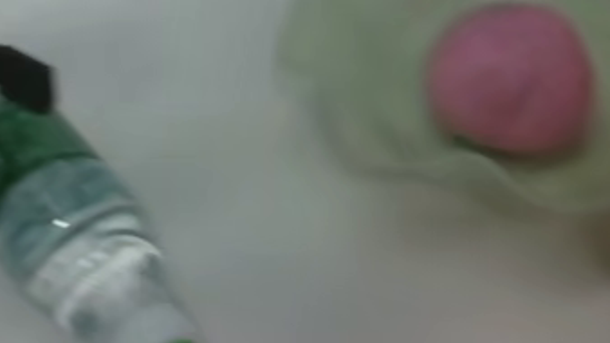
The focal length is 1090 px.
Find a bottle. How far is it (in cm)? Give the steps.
Position in the image: (60, 221)
Endpoints: (18, 286), (131, 195)
Size in pixels = √((131 − 18)² + (286 − 195)²) = 145 px
Actual size ≈ 5.6 cm
Depth = focal length × actual size ÷ size in pixels = 1090 × 5.6 ÷ 145 = 42.1 cm
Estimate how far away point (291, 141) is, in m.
0.495
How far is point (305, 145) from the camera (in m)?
0.491
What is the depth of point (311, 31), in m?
0.489
